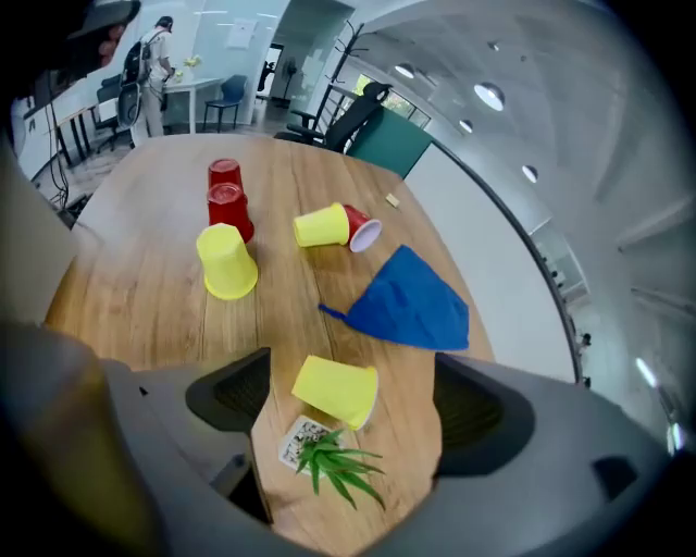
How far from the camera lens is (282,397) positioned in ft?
0.522

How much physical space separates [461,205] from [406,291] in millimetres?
390

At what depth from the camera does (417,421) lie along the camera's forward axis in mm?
202

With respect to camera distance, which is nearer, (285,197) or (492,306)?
(285,197)

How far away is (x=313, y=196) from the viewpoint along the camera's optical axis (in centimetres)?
34.7

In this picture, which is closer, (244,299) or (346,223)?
(244,299)

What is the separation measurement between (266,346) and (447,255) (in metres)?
0.543

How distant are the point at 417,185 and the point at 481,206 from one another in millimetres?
290

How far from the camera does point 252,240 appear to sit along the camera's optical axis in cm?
23.6

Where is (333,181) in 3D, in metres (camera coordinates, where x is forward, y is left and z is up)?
(0.414, 0.045, 0.261)

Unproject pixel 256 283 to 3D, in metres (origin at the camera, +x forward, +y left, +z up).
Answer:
(0.209, 0.129, -0.010)

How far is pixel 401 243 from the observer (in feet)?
1.314

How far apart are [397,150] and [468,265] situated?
0.683m

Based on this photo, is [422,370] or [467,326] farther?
[467,326]

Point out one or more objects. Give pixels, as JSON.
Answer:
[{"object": "potted plant", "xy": [327, 456]}]

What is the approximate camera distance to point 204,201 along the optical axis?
0.226 metres

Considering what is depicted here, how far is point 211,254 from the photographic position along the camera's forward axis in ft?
0.422

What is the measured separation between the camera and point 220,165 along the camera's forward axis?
18.3cm
